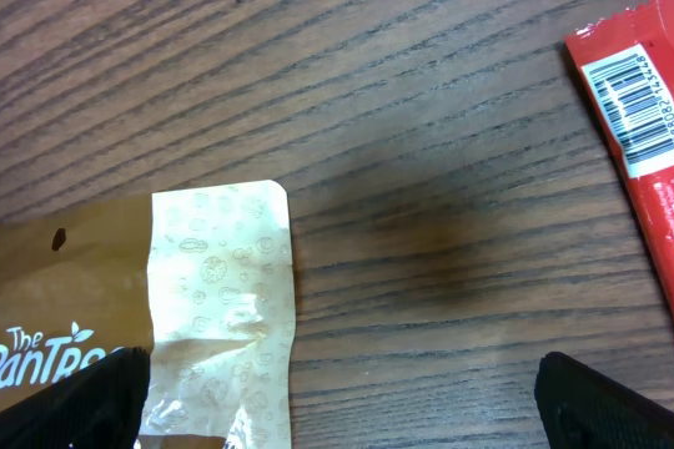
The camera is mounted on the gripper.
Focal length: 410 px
object length the barcode:
32 millimeters
the barcode-the packet at (152,272) closer to camera:
The barcode
the barcode at (627,82) distance from the packet at (152,272):
153 millimeters
